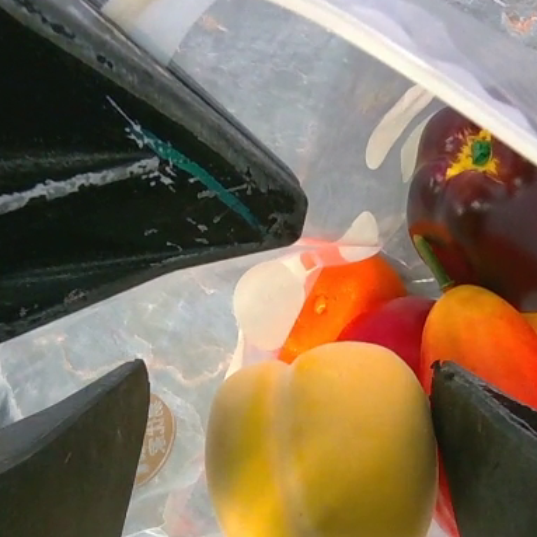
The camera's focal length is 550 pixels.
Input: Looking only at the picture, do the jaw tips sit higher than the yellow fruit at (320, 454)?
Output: Yes.
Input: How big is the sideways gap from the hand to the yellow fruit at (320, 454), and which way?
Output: Lining my fingers up with the yellow fruit at (320, 454) takes a sideways move of 8 mm right.
